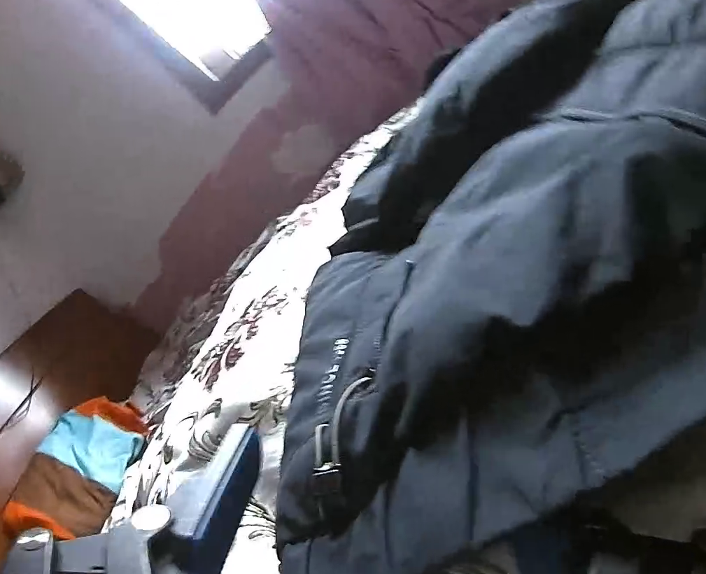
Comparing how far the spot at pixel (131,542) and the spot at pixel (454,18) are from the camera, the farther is the spot at pixel (454,18).
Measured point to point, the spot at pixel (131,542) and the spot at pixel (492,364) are 3.1 inches apart.
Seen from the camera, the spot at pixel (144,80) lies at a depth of 51.0 inches.
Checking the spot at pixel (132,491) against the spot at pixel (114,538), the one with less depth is the spot at pixel (114,538).
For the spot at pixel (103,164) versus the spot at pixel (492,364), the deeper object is the spot at pixel (103,164).
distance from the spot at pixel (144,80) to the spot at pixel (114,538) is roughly 64.0 inches
